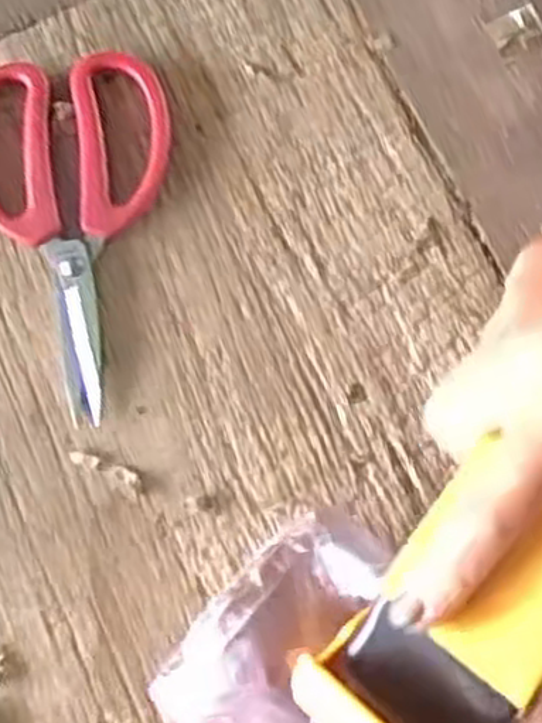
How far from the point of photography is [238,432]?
49.8 cm

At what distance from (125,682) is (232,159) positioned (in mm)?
265

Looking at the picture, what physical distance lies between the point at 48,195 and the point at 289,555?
9.17 inches

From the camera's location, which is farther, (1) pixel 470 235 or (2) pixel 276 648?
(1) pixel 470 235

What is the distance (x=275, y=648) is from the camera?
37.4 cm

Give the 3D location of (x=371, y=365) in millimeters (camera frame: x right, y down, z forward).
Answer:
(51, 2, 505)

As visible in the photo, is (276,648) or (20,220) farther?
(20,220)

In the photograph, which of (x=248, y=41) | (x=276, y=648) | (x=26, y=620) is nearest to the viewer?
(x=276, y=648)

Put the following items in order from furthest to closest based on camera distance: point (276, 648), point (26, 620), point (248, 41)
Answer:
point (248, 41) → point (26, 620) → point (276, 648)

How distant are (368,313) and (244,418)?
83mm

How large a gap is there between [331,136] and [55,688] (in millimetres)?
307

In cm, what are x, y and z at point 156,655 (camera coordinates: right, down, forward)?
(-5.4, 14.0, 48.1)

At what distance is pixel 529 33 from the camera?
0.534m

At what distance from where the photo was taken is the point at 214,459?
495mm

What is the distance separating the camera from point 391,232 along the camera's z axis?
20.33 inches

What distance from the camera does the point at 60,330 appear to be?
0.507 m

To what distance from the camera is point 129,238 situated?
0.508 metres

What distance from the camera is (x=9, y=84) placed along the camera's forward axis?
525 millimetres

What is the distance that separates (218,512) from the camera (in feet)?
1.602

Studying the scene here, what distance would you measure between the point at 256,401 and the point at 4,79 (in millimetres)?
212

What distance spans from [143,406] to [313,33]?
0.219 meters

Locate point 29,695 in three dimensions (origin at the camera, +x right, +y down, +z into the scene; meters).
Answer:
(-0.113, 0.156, 0.474)
